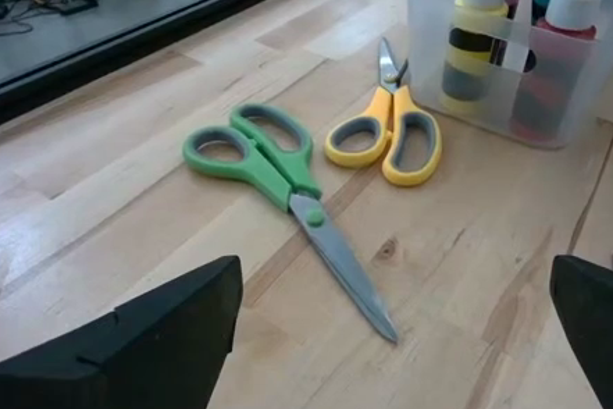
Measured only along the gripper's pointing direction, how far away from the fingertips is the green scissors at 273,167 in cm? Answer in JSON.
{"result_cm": 17.5}
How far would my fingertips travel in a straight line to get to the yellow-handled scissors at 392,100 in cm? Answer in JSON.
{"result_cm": 24.4}
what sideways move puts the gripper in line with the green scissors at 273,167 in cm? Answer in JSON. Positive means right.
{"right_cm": -6.5}
